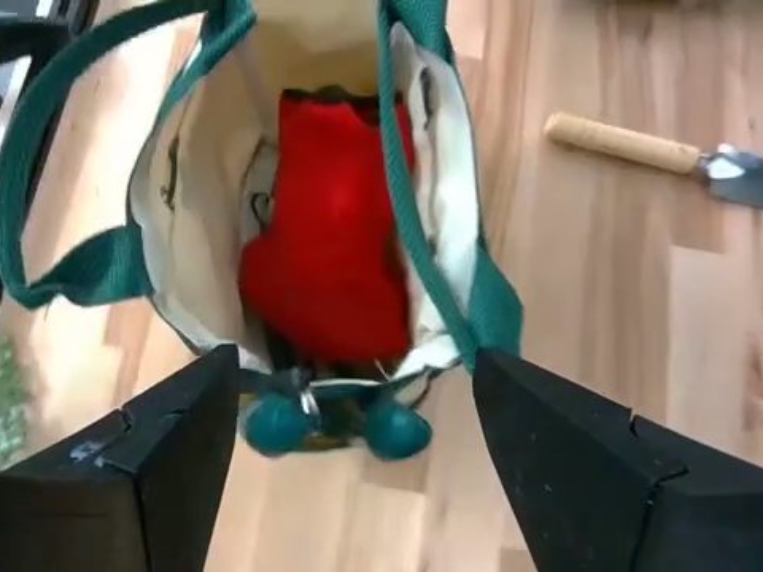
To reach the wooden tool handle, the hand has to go right.
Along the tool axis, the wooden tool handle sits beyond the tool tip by 9.5 in.
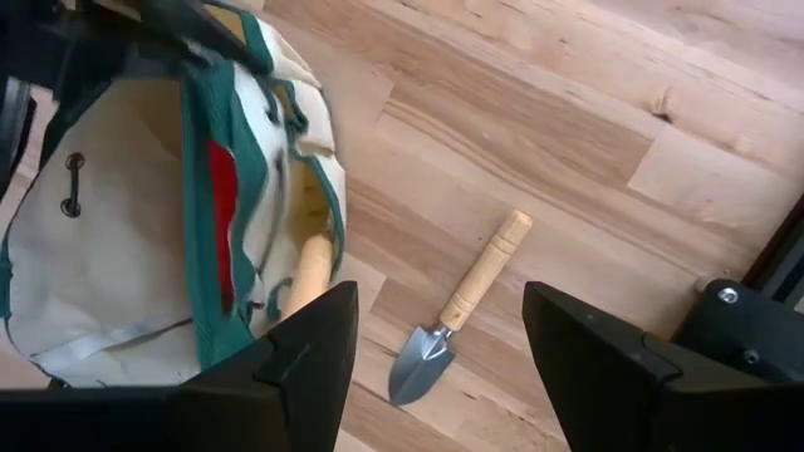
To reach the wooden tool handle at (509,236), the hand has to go right.
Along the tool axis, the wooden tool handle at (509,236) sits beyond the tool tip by 5.8 in.
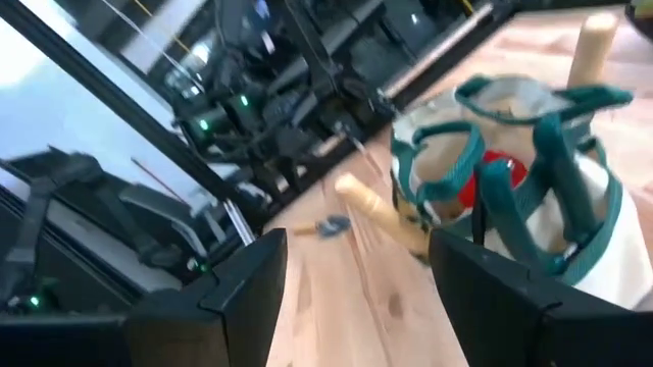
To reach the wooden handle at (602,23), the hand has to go right.
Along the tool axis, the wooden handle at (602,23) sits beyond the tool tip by 4.4 in.
